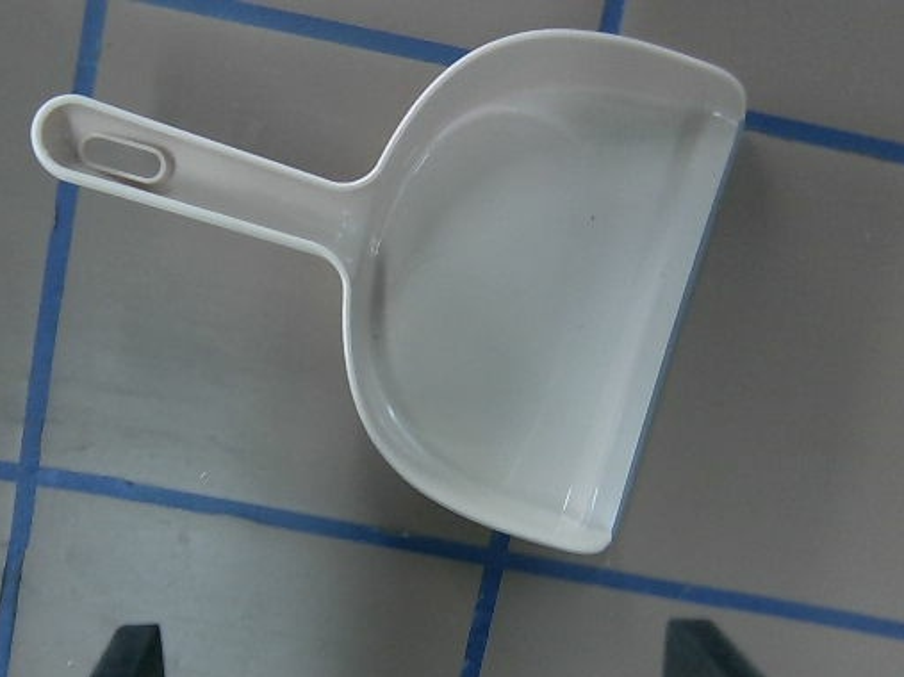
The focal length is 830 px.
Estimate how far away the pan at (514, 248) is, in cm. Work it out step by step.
Physical size ≈ 30.2 cm
Opposite edges: (34, 118), (676, 319)
Size in pixels = √((676 - 34)² + (319 - 118)²) = 673 px
Distance = focal length · physical size / size in pixels = 830 · 30.2 / 673 = 37.2 cm
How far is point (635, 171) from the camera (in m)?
0.403
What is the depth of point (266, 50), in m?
0.393
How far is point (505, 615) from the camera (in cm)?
43.0
